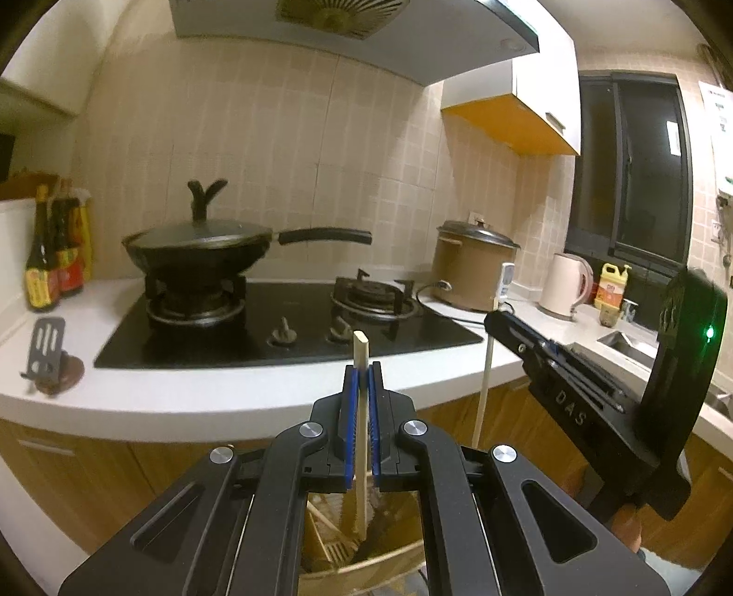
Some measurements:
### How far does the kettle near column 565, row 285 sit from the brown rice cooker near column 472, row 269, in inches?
17.8 inches

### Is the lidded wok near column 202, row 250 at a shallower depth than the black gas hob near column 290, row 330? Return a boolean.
true

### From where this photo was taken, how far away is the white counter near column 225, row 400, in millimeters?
289 millimeters

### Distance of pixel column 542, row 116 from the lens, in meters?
0.686 meters

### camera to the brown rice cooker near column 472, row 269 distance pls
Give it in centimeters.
76.7 centimeters

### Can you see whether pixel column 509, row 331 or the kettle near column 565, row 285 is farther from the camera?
the kettle near column 565, row 285

